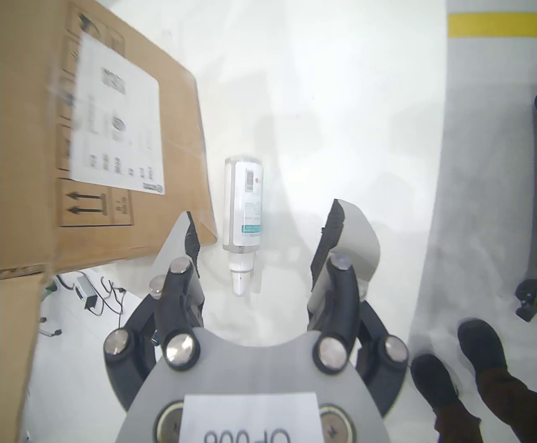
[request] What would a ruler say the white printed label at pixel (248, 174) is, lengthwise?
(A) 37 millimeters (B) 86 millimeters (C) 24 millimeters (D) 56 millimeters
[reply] B
